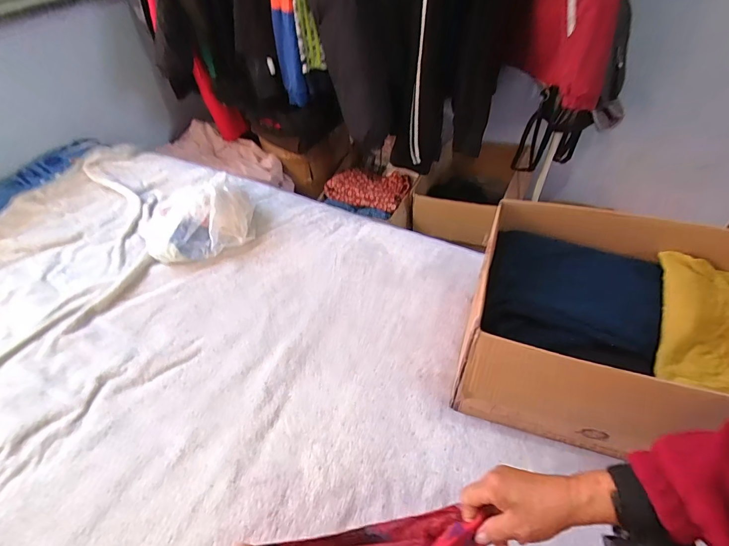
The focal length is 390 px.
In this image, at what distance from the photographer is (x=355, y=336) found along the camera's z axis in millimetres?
764

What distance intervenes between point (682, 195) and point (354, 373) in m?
1.454

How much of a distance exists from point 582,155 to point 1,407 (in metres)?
1.632

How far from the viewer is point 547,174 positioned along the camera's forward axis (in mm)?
1336

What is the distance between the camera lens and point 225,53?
1.122m

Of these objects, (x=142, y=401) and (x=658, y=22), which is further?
(x=658, y=22)

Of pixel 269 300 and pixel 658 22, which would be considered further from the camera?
pixel 658 22

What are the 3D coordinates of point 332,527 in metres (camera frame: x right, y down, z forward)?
(-0.045, 0.361, 0.547)

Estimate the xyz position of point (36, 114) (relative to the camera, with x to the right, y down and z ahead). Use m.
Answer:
(-1.037, -0.499, 1.220)

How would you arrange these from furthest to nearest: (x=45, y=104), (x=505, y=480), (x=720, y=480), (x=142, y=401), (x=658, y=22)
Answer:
1. (x=45, y=104)
2. (x=658, y=22)
3. (x=142, y=401)
4. (x=505, y=480)
5. (x=720, y=480)

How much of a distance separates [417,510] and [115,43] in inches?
60.65

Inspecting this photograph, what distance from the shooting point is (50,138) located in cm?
127.1

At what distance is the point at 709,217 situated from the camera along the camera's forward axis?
1.447 metres

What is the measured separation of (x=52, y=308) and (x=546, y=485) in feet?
3.151

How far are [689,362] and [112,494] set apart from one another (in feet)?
2.733

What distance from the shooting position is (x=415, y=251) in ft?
2.892

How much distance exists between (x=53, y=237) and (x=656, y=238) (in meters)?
1.255

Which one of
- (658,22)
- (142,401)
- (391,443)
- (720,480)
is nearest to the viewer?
(720,480)

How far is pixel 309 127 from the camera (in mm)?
1256

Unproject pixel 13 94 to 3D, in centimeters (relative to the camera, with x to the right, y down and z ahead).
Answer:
(-105.7, -53.9, 116.4)

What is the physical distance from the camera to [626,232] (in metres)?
0.586

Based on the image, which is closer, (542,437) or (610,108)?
(542,437)

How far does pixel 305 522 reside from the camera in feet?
1.810
